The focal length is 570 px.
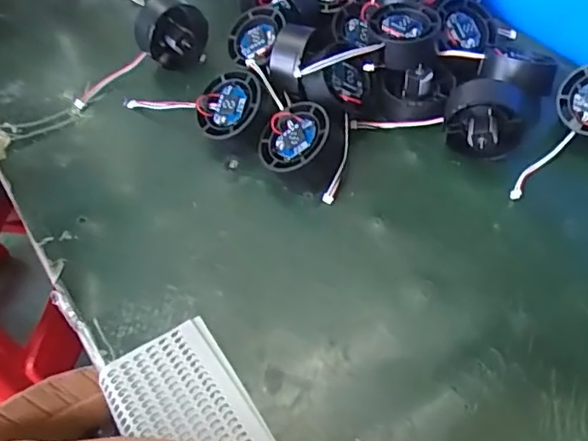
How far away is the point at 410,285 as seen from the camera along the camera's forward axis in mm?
338

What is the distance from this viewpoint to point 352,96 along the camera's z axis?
1.337 feet

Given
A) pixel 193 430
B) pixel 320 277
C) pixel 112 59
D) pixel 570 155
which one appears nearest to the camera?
pixel 193 430

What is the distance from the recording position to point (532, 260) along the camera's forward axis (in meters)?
0.342

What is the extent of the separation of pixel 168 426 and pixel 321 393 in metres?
0.081

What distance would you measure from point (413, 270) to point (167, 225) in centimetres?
16.5

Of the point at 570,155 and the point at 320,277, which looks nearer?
the point at 320,277

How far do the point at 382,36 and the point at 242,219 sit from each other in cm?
16.4

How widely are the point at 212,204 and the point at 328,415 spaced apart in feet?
0.543

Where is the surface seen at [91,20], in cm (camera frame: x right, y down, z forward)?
(-20.1, -19.9, 57.8)

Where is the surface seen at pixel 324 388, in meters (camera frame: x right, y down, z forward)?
(0.017, 0.090, 0.303)

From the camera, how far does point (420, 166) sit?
399 mm

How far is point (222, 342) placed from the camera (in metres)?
0.327

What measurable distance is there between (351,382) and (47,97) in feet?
1.269

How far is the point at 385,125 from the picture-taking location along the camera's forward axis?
41.8 centimetres

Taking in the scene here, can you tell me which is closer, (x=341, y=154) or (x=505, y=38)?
(x=341, y=154)

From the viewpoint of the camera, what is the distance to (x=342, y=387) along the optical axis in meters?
0.301

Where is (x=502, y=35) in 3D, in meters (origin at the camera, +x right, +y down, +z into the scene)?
(0.172, -0.153, 0.459)

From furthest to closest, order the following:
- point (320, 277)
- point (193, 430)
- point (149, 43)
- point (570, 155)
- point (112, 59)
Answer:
point (112, 59) > point (149, 43) > point (570, 155) > point (320, 277) > point (193, 430)

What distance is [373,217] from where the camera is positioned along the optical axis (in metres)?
0.374

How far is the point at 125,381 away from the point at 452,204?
9.01 inches

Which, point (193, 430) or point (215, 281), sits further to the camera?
point (215, 281)

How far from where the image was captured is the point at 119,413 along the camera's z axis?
308mm
